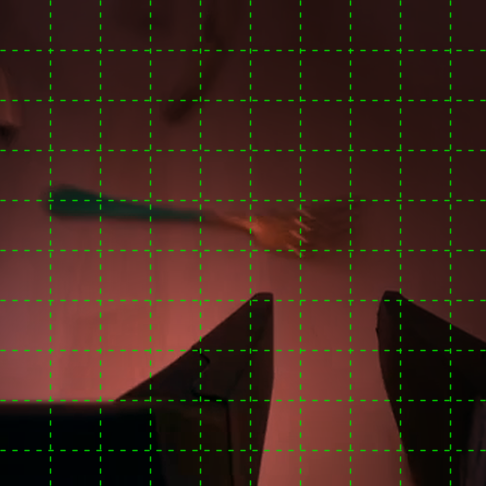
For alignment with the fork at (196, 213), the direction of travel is left.
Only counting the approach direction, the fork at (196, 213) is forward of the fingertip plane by 4.1 in.
